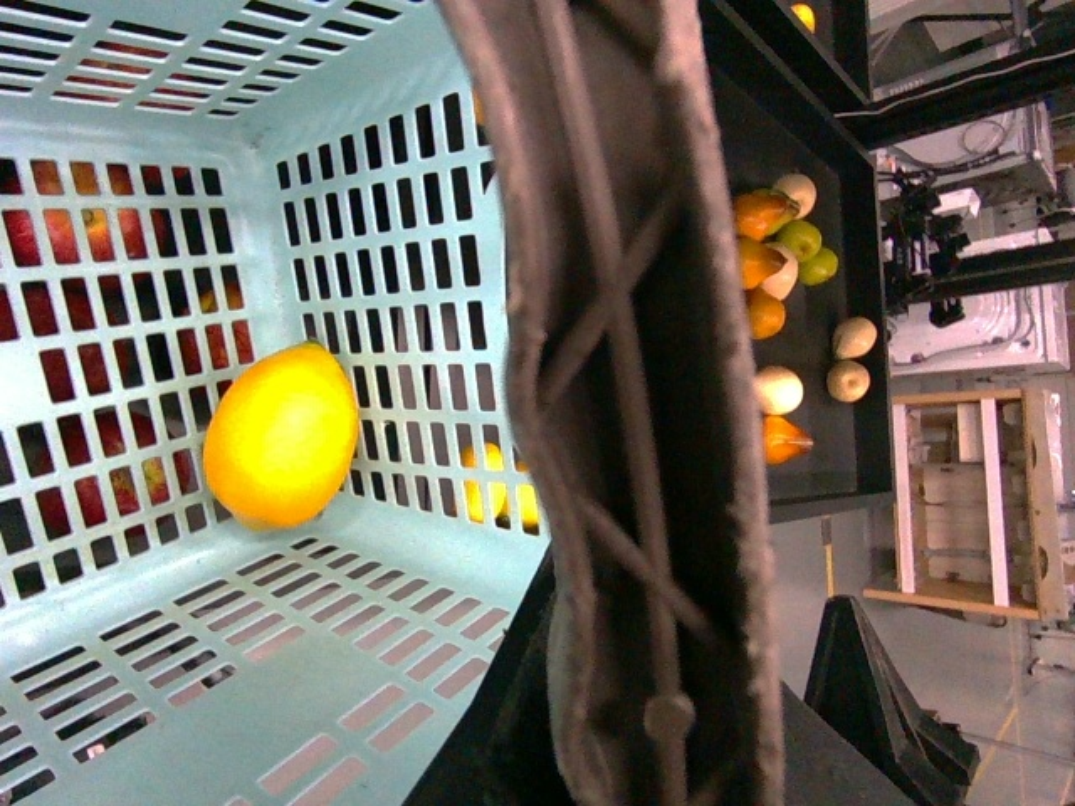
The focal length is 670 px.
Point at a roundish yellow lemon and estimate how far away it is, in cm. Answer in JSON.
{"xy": [281, 437], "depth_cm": 28.2}
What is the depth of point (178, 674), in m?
0.242
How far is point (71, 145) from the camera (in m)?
0.261
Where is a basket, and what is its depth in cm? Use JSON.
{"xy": [222, 200], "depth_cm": 30.5}
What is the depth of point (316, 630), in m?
0.262
